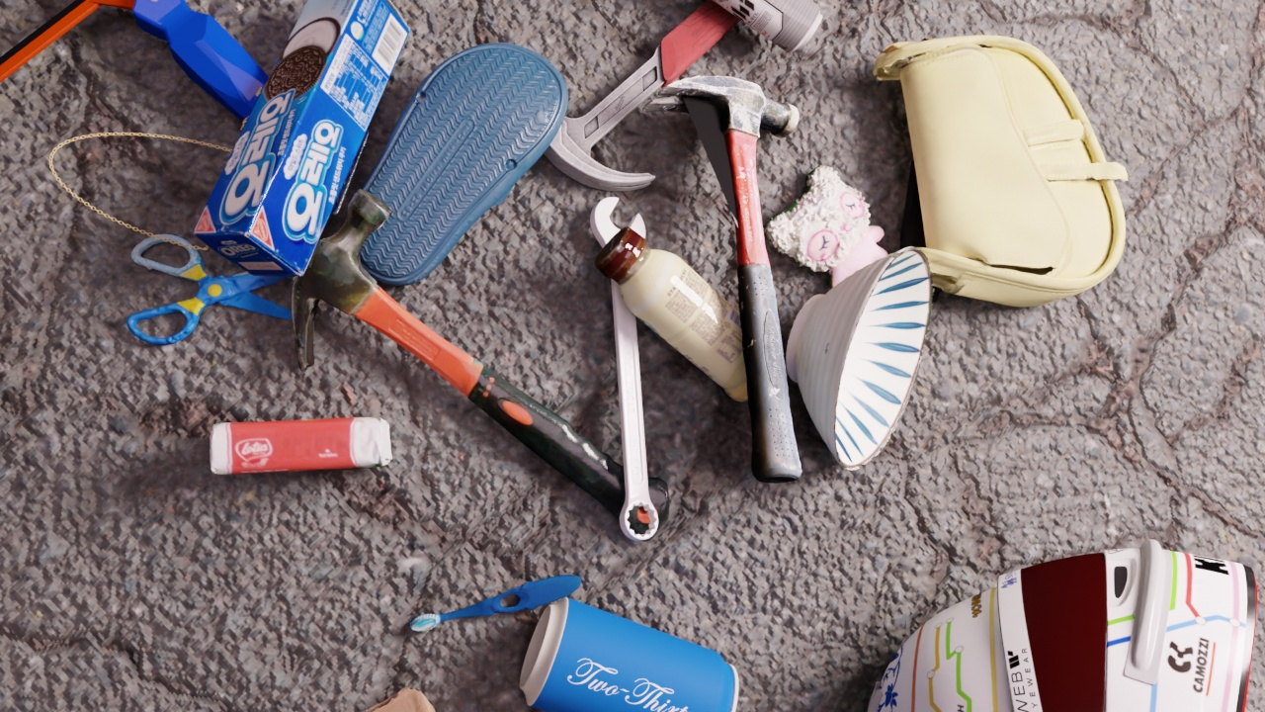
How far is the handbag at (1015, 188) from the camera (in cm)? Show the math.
Opposite edges: (1000, 35), (1000, 304)
Real size ≈ 22.6 cm
Size in the image = 304 - 35 = 269 px
Focal length ≈ 910 px
Depth = focal length * real size / size in the image = 910 * 22.6 / 269 = 76.5 cm
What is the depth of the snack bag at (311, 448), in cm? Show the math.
Opposite edges: (209, 448), (390, 441)
Real size ≈ 12.9 cm
Size in the image = sqrt((390 - 209)^2 + (448 - 441)^2) = 181 px
Depth = focal length * real size / size in the image = 910 * 12.9 / 181 = 64.9 cm
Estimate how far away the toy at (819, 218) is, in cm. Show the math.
Opposite edges: (807, 186), (887, 254)
Real size ≈ 8.8 cm
Size in the image = sqrt((887 - 807)^2 + (254 - 186)^2) = 105 px
Depth = focal length * real size / size in the image = 910 * 8.8 / 105 = 76.3 cm
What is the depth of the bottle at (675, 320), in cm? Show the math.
Opposite edges: (596, 259), (746, 386)
Real size ≈ 15.3 cm
Size in the image = sqrt((746 - 596)^2 + (386 - 259)^2) = 197 px
Depth = focal length * real size / size in the image = 910 * 15.3 / 197 = 70.7 cm
